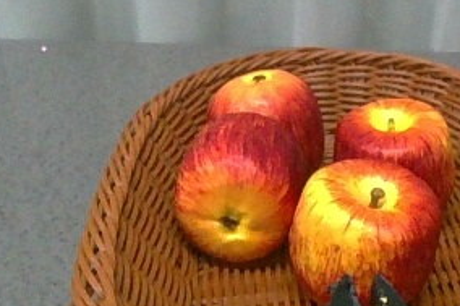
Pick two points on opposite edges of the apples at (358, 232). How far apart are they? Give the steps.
Real size ≈ 6.4 cm
Endpoints: (292, 223), (436, 244)
Size in pixels = √((436 − 292)² + (244 − 223)²) = 146 px
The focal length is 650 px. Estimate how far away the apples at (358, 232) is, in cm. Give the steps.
Depth = focal length × real size ÷ size in pixels = 650 × 6.4 ÷ 146 = 28.5 cm
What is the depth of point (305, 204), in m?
0.290
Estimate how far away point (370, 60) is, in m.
0.451
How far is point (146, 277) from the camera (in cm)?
28.1
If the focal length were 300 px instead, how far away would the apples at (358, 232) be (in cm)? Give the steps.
Depth = focal length × real size ÷ size in pixels = 300 × 6.4 ÷ 146 = 13.2 cm
